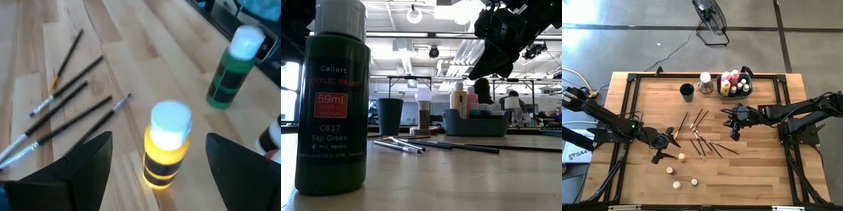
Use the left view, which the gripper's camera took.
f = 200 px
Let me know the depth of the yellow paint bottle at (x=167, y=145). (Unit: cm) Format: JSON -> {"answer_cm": 13.1}
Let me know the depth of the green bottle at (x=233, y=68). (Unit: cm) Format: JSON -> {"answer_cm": 20.8}
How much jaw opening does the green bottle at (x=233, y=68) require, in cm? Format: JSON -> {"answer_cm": 3.2}
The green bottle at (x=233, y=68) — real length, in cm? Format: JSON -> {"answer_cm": 10.1}
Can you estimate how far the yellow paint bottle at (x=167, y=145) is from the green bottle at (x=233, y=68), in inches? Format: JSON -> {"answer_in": 5.1}
